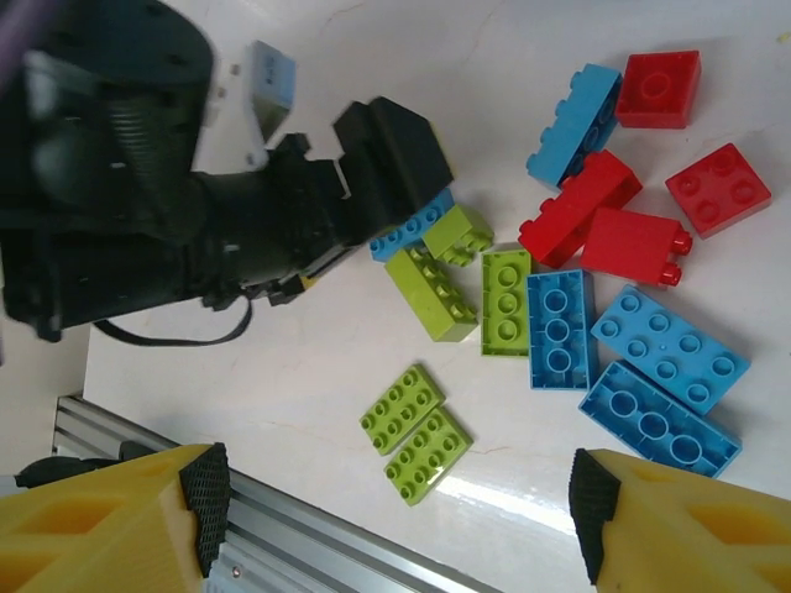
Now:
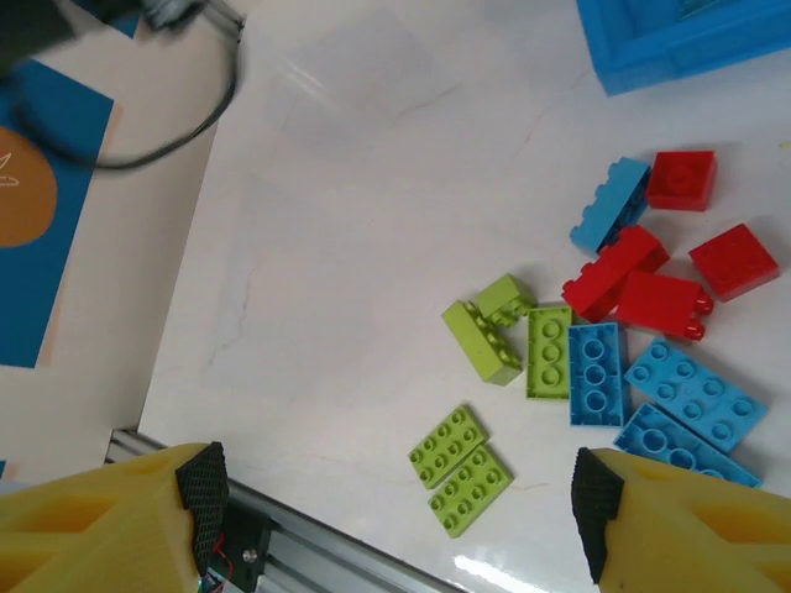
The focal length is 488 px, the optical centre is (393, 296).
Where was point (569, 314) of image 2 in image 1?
[528, 259]
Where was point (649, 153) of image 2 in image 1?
[620, 57]
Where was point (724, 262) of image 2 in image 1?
[707, 192]
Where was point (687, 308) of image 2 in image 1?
[663, 250]
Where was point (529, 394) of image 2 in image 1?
[485, 351]
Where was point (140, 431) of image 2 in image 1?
[85, 398]
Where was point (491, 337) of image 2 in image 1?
[440, 290]
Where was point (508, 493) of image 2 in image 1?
[467, 457]
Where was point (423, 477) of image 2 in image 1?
[376, 444]
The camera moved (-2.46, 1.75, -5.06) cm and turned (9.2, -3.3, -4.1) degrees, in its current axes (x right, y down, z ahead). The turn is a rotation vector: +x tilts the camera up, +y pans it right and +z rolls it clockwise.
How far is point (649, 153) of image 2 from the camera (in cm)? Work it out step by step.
In image 1: (620, 57)
Lens distortion: small
Without the rotation = (620, 57) rotated by (-9.2, 3.3, 4.1) degrees = (654, 159)
Parallax in y = 159 − 153 = 6 px, too small to triangulate
Estimated depth ≈ 33.2 cm
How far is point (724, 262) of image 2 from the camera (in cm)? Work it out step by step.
In image 1: (707, 192)
Lens distortion: small
Without the rotation = (707, 192) rotated by (-9.2, 3.3, 4.1) degrees = (746, 293)
Parallax in y = 293 − 262 = 31 px
Pixels from centre = 293 − 296 = -3 px
Depth = (focal length × move down − pixels from centre × move ahead) / parallax = (488 × 1.75 − (-3) × (-5.06)) / 31 = (854 − 15.18) / 31 = 838.82 / 31 = 27.1 cm
